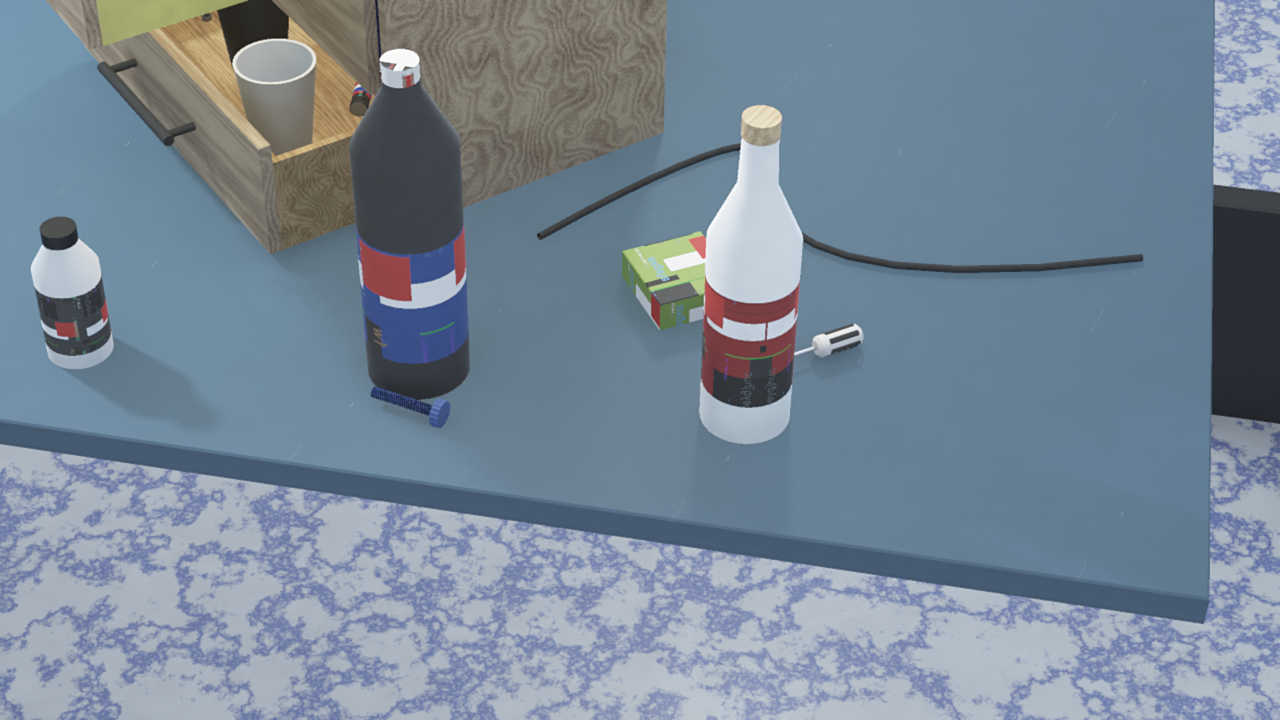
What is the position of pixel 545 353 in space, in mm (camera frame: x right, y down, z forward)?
(-82, -6, 1980)

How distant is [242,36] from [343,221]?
0.880 feet

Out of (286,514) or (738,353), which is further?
(286,514)

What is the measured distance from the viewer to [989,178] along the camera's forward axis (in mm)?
2188

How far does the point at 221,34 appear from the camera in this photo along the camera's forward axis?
2336mm

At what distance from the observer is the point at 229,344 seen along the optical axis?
198.3cm

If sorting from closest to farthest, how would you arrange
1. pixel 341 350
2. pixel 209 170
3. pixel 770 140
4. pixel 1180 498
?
pixel 770 140
pixel 1180 498
pixel 341 350
pixel 209 170

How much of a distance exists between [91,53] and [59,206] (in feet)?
0.786

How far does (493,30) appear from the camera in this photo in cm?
204.0

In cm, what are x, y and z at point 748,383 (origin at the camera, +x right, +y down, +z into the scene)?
(8.8, 1.9, 185.2)

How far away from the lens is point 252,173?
202.1 centimetres

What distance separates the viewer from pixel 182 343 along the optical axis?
6.508 ft

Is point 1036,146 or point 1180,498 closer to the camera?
point 1180,498

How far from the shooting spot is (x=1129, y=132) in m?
2.250

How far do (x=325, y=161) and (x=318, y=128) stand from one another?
180 millimetres

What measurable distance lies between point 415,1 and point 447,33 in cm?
5.2

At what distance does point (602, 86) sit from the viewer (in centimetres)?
215.6

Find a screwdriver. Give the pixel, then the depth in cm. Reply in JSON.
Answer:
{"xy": [835, 341], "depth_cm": 197.0}
